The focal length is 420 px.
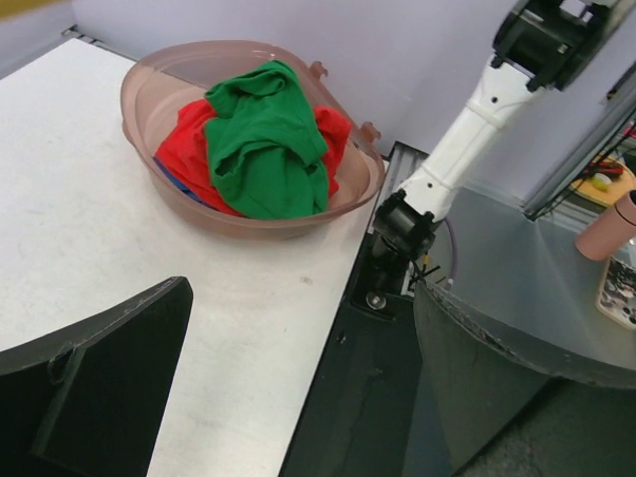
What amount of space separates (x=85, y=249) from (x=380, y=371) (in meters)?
0.44

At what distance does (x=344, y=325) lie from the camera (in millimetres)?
584

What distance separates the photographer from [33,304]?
505mm

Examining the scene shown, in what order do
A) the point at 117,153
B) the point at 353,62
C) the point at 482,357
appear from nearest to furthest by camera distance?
the point at 482,357
the point at 117,153
the point at 353,62

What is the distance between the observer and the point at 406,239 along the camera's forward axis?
0.54 metres

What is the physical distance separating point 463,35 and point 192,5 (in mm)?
493

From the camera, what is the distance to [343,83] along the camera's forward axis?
0.79 meters

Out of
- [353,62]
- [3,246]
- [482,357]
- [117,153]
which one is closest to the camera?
[482,357]

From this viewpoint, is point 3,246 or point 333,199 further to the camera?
point 333,199

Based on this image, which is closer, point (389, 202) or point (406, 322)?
point (389, 202)

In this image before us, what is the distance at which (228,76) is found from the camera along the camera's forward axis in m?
0.78

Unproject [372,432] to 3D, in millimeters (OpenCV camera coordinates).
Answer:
(66, 237, 504)

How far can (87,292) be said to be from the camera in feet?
1.74

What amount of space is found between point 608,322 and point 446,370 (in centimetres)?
74.7

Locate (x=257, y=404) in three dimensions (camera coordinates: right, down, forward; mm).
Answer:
(-73, 199, 495)

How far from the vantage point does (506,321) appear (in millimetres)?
652

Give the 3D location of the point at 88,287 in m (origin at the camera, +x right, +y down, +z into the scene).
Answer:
(-0.299, 0.064, 0.533)

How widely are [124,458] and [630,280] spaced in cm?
89.7

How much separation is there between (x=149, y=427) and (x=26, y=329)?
48.0 centimetres

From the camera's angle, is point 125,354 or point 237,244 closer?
point 125,354

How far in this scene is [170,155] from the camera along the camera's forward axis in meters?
0.62

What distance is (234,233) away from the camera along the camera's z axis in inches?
22.17

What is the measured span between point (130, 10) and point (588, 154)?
897mm
